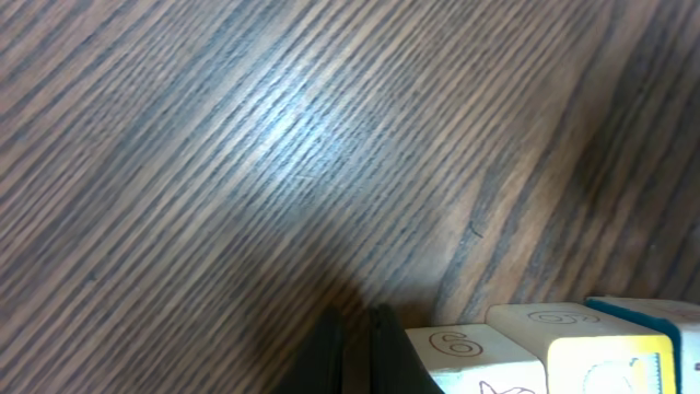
d(the spot at (389, 292), the spot at (438, 33)) (inches):
3.2
measured depth of the spot at (144, 150) (inches):
4.0
depth of the spot at (389, 292) (inches):
4.2
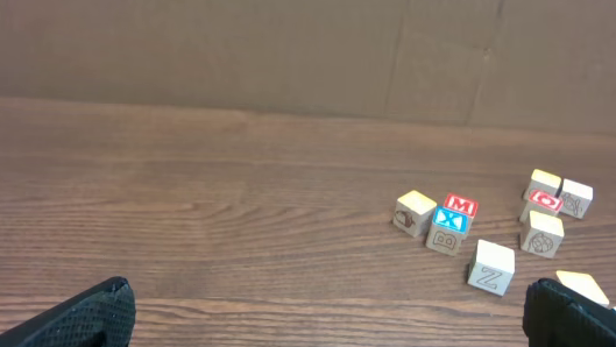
d(the spot at (139, 192), the spot at (23, 198)) (inches):
4.2
measured depth of the spot at (290, 209) (inches):
16.0
depth of the spot at (84, 321) (inches):
2.9
